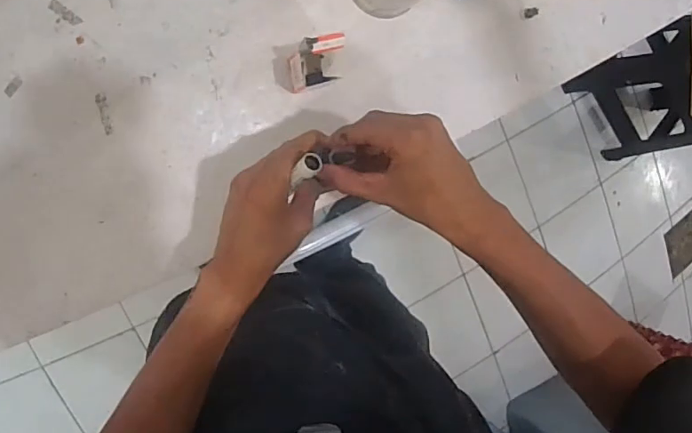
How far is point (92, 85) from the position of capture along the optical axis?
513 millimetres

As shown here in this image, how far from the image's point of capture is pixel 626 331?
387mm

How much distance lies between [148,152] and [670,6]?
0.81 m

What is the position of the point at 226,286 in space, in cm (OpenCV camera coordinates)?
(-9.6, 5.8, 43.2)

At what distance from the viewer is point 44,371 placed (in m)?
1.29

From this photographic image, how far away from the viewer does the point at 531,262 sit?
16.08 inches

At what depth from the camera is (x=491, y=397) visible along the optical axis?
1691mm

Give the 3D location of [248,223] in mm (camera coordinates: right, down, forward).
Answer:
(-77, 6, 427)

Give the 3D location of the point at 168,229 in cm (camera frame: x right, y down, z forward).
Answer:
(-18.7, 1.6, 55.8)

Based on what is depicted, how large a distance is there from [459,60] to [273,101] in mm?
234

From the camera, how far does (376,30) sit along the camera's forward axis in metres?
0.59

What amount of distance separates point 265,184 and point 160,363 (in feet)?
0.55

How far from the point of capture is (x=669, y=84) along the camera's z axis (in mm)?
1464

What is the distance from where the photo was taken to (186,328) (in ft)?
1.39

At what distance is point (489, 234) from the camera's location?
16.18 inches
